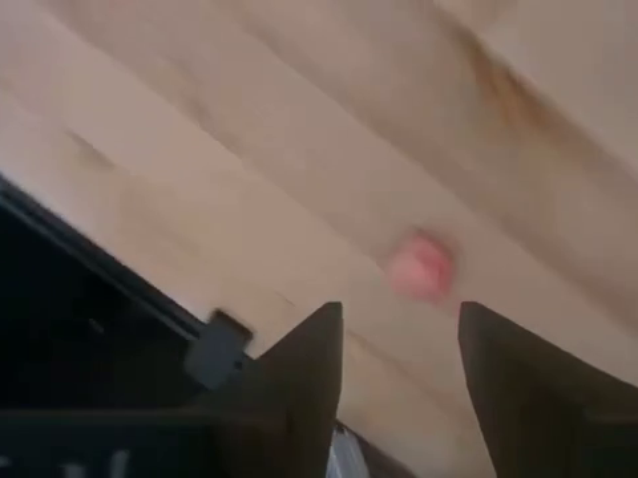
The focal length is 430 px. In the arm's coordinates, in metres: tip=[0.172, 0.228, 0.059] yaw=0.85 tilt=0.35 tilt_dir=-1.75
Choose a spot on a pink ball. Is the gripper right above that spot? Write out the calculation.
Pink ball: at (419, 266)
Where the gripper would land: (453, 188)
Error right in the picture ≈ -0.011 m
Error up in the picture ≈ -0.038 m
Picture right, in the arm's axes = (cos(yaw), sin(yaw)) = (cos(0.85), sin(0.85)) = (0.660, 0.751)
Picture up, in the arm's axes = (-sin(yaw), cos(yaw)) = (-0.751, 0.660)
Move = error right * picture right + error up * picture up = -0.011 * (0.660, 0.751) + (-0.038) * (-0.751, 0.660) = (0.021, -0.033) m
New position = tip + move = (0.172, 0.228) + (0.021, -0.033) = (0.193, 0.195) m
Length of the move = sqrt(0.021^2 + (-0.033)^2) = 0.039 m
Lined up (within 0.02 m)? 0.039 >= 0.02, so no
